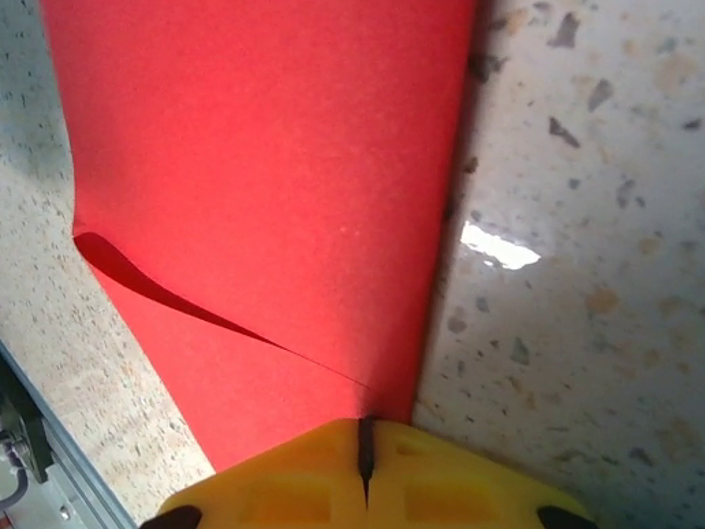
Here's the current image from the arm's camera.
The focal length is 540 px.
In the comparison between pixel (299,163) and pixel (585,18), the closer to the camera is pixel (585,18).
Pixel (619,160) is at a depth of 5.4cm.
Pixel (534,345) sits 6.8cm from the camera.
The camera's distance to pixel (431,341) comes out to 8.1cm.
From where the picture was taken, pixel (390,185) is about 7.3cm away.
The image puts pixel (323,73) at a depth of 7.3cm.
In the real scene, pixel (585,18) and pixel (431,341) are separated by 4.8cm, point to point.
